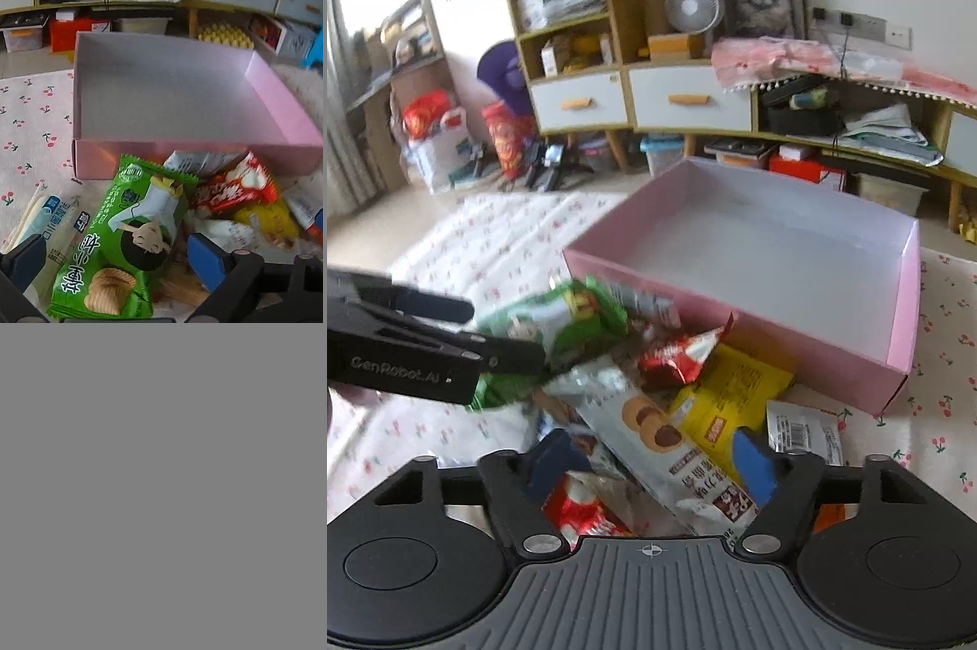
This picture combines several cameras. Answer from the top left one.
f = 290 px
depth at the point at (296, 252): 184 mm
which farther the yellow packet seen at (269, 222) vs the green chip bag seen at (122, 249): the yellow packet
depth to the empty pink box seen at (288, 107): 327 mm
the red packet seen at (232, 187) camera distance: 220 mm
